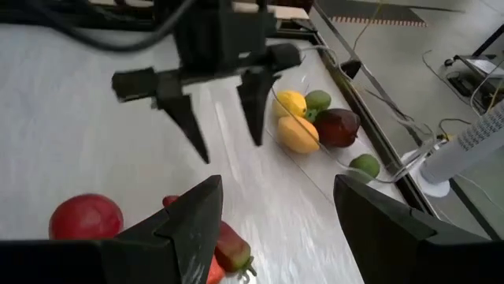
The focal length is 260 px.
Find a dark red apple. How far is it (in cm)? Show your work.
Pixel: (336, 123)
Endpoints: (337, 109), (337, 147)
Size in the image = 147 - 109 = 38 px
Real size: about 6.5 cm
Distance from the camera = focal length * real size / size in the image = 260 * 6.5 / 38 = 44.5 cm
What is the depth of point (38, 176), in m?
0.330
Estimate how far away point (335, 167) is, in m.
0.444
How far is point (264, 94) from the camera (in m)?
0.266
